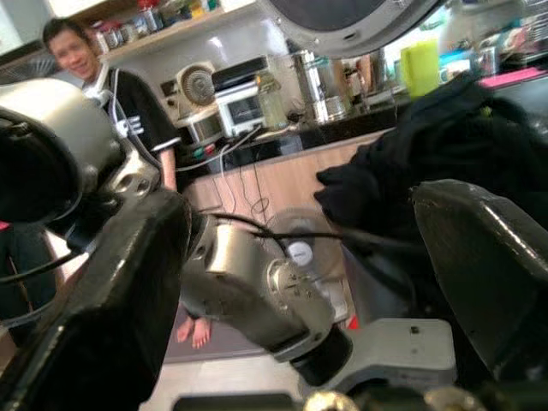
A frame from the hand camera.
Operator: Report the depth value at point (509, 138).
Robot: 0.309 meters.
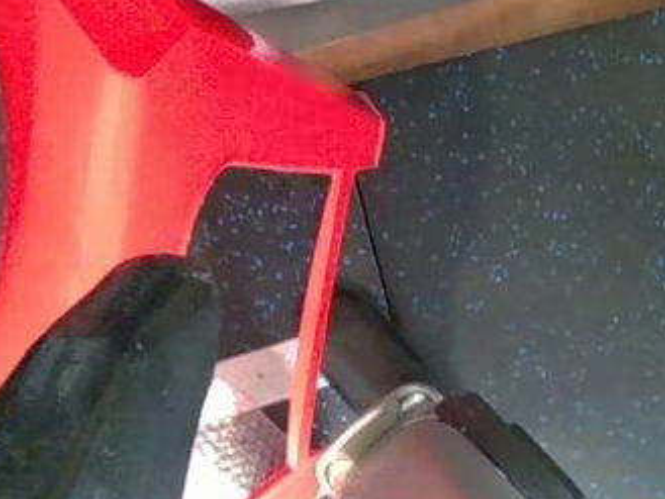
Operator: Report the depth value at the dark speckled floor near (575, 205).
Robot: 0.658 meters.
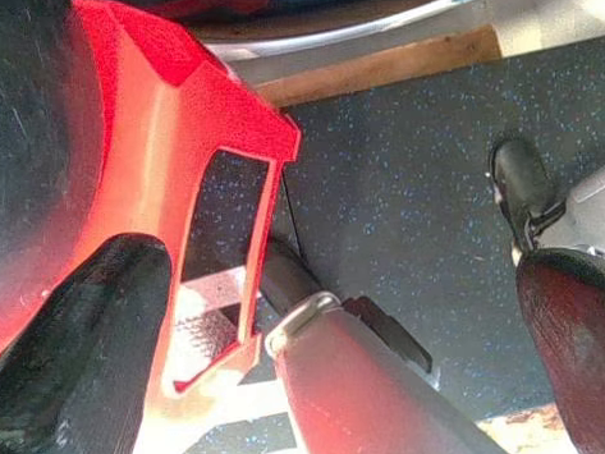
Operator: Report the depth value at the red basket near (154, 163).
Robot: 0.249 meters.
